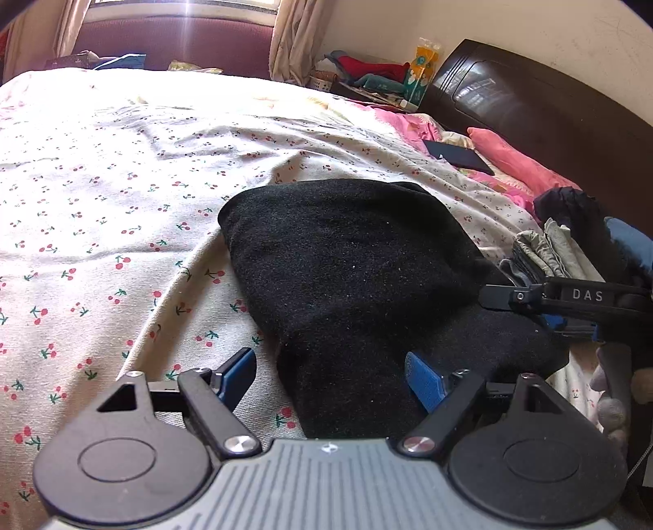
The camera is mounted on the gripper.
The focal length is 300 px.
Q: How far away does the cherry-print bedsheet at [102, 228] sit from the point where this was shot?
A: It's roughly 19.7 cm from the lens.
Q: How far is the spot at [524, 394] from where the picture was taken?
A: Around 7.5 cm.
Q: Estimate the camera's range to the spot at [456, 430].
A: About 6.5 cm.
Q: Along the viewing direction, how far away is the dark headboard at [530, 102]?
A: 84.2 cm.
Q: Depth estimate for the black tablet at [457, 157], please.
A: Roughly 79.1 cm from the viewpoint.
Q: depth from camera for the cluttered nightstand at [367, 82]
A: The depth is 140.6 cm.
